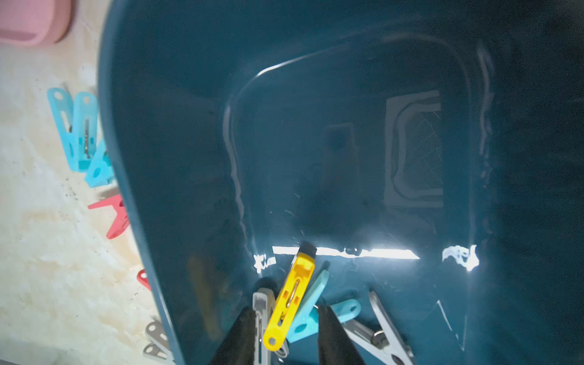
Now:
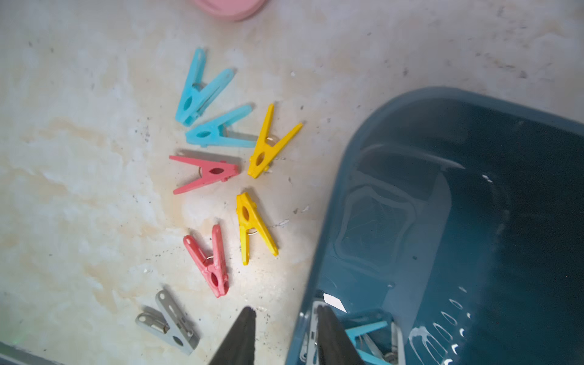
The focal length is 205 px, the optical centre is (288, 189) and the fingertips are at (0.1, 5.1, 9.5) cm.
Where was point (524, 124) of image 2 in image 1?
out of view
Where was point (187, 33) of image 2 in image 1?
[45, 79]
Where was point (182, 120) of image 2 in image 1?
[76, 168]
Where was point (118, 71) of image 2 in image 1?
[28, 149]
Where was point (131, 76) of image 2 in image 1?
[37, 149]
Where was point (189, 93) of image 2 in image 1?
[66, 139]
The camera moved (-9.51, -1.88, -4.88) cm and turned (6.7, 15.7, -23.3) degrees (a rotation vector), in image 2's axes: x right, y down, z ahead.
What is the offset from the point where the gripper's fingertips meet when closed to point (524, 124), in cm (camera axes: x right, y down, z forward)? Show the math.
In image 1: out of view, so can't triangulate
Depth by eye ≈ 11.1 cm
Right of the camera ≈ 12.8 cm
Down from the camera ≈ -3.3 cm
Offset = (right, down, depth) - fingertips = (12.8, -3.3, 11.1) - (0.1, 5.1, 9.5) = (12.7, -8.4, 1.6) cm
If I closed now, would that point be between the fingertips? no
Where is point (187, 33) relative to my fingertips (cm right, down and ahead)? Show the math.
In image 1: (45, 79)
Lens distortion: small
Corrected for the turn = (45, 79) rotated by (-6.7, -15.7, 23.3) degrees = (-16, -56)
Disparity in x = -16 - 187 = -203 px
Pixels from centre = -16 - 288 = -304 px
Depth = (focal length · move right - pixels from centre · move ahead) / disparity = (205 · (-9.51) - (-304) · (-4.88)) / (-203) = (-1949.55 - 1483.52) / (-203) = -3433.07 / (-203) = 16.9 cm
Right of the camera ≈ -8.4 cm
Down from the camera ≈ -12.0 cm
Offset = (right, down, depth) - fingertips = (-8.4, -12.0, 16.9) - (0.1, 5.1, 9.5) = (-8.5, -17.1, 7.4) cm
If I closed now, would that point be between the fingertips? no
